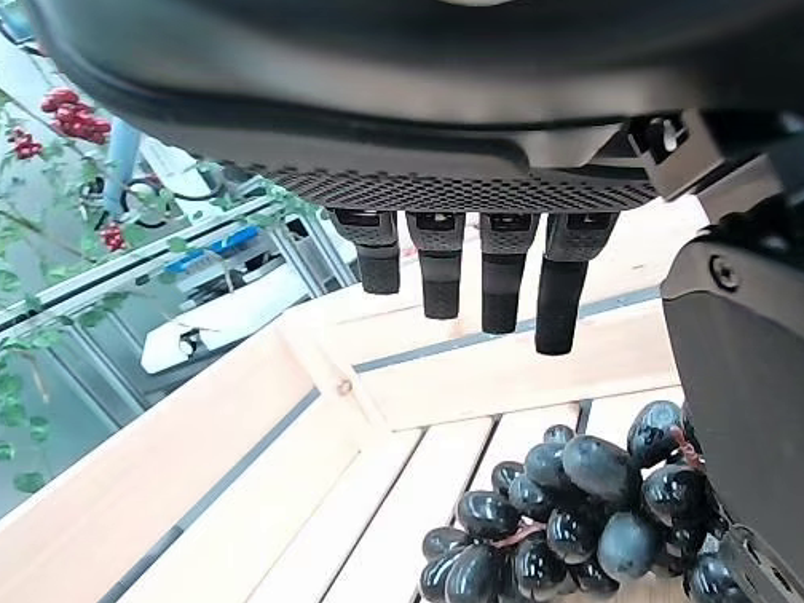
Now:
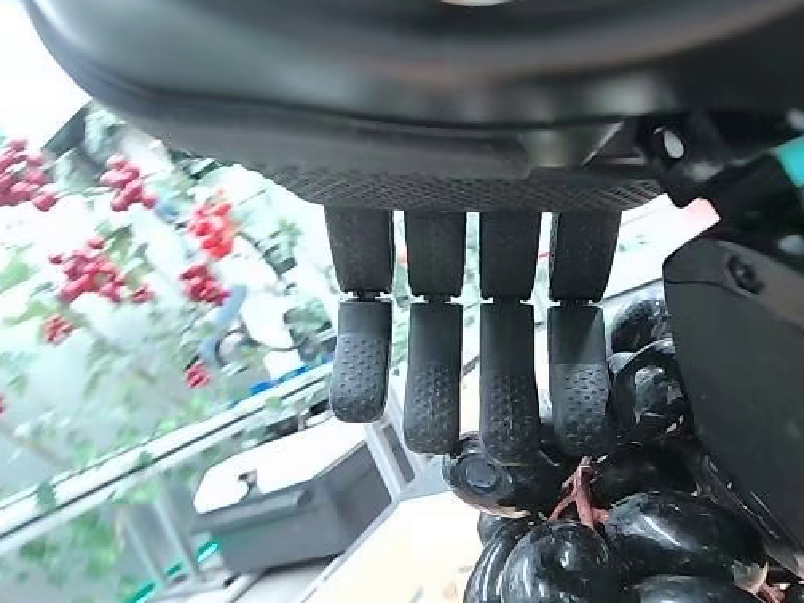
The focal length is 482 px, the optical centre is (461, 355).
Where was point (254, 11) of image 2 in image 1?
on the gripper
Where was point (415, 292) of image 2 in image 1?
moved
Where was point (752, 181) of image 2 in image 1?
on the gripper
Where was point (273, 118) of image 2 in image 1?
on the gripper
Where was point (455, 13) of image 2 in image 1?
on the gripper
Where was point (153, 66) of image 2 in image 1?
on the gripper
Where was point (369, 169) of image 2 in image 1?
on the gripper
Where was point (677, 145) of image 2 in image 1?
on the gripper
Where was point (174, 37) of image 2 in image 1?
on the gripper
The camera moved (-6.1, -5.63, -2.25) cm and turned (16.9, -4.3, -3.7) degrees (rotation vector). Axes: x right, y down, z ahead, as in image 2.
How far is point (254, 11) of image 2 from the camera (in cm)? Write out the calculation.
Match in image 1: it moves with the camera, so can't triangulate
Depth by eye ~ 4.5 cm
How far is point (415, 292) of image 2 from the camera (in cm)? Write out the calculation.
Match in image 1: it moved, so can't triangulate
Depth by eye ~ 13.4 cm
